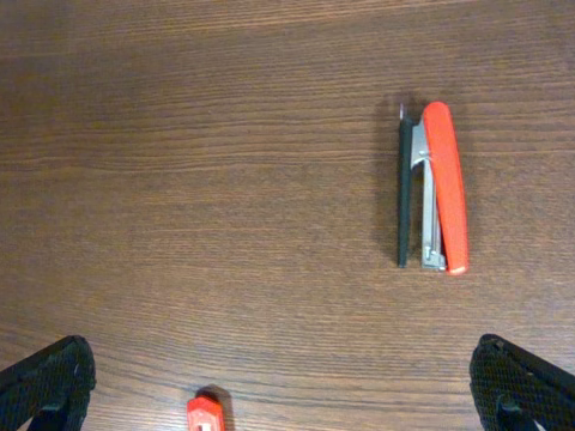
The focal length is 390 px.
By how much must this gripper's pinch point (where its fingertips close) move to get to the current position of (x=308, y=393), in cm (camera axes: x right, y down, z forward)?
(1.5, 8.5, 16.3)

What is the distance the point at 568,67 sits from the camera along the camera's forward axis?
0.24 metres

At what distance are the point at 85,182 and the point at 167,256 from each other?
0.09 meters

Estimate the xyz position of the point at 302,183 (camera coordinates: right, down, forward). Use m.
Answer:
(0.010, -0.022, 0.270)

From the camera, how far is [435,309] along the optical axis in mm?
245

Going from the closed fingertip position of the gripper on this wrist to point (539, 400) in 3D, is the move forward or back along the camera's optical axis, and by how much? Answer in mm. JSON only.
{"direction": "back", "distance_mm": 24}

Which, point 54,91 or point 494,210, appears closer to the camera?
point 494,210

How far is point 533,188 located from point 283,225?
0.525ft

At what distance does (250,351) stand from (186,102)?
189mm

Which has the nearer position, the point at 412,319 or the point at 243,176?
the point at 412,319

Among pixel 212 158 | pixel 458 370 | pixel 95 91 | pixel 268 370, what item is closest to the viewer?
pixel 458 370

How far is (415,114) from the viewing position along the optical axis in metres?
0.26

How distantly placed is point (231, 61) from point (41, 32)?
0.18 m

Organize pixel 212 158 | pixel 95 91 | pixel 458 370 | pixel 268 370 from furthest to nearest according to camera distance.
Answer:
pixel 95 91, pixel 212 158, pixel 268 370, pixel 458 370

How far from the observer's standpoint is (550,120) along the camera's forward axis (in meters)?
0.24

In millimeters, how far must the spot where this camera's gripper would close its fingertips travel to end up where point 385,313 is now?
172

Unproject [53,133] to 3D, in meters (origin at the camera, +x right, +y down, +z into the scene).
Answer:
(-0.193, -0.068, 0.318)

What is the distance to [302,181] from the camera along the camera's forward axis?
0.888 feet

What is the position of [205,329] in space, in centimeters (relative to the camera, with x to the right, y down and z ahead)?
(-5.8, 8.2, 27.7)

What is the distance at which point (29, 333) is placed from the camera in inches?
12.10

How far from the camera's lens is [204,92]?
11.51 inches

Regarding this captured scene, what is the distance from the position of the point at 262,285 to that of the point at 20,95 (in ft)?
0.87

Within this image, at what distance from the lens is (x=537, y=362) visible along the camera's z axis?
0.08 meters

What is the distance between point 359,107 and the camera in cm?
26.7

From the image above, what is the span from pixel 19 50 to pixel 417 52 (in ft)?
1.08

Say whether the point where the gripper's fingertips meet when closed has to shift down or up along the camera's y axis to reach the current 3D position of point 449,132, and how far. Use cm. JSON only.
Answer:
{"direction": "up", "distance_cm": 8.3}
